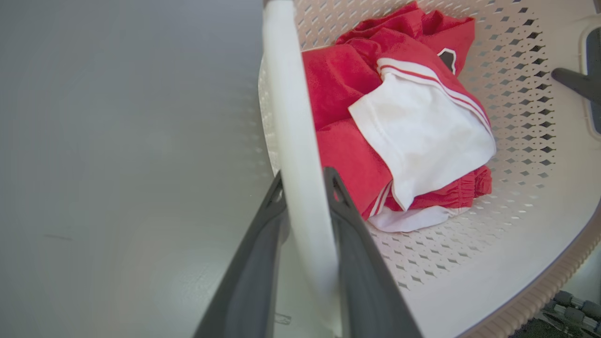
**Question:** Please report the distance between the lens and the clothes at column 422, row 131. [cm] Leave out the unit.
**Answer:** 16.5

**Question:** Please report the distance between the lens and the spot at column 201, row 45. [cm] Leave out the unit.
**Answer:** 20.5

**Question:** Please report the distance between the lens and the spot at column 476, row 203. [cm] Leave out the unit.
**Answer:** 20.4

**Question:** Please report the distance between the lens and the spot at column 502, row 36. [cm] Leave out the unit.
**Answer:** 19.0

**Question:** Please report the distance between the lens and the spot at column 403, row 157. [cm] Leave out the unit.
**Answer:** 16.4

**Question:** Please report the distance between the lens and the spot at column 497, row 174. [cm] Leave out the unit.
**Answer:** 21.0

